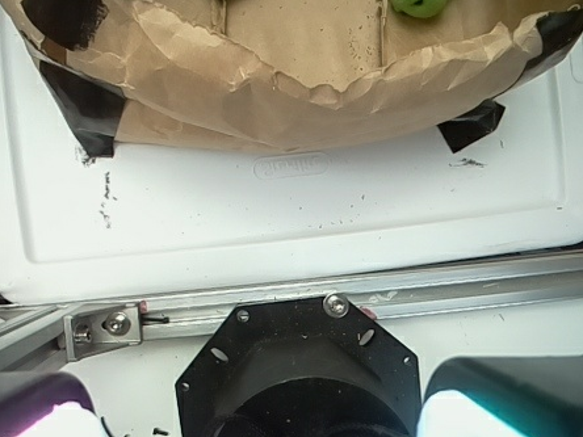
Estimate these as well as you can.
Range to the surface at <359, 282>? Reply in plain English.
The range from the camera to the surface at <359, 282> is 0.285m.
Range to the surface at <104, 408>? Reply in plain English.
The range from the camera to the surface at <104, 408> is 0.265m.
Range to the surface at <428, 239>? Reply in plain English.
The range from the camera to the surface at <428, 239> is 0.292m.
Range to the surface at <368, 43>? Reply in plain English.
The range from the camera to the surface at <368, 43> is 0.302m.
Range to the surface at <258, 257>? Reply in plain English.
The range from the camera to the surface at <258, 257> is 0.282m.
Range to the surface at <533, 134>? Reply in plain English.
The range from the camera to the surface at <533, 134> is 0.306m.
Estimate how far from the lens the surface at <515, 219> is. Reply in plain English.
The surface at <515, 219> lies at roughly 0.297m from the camera.
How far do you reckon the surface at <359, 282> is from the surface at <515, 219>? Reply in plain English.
Measured in 3D, the distance from the surface at <359, 282> to the surface at <515, 219> is 0.113m.
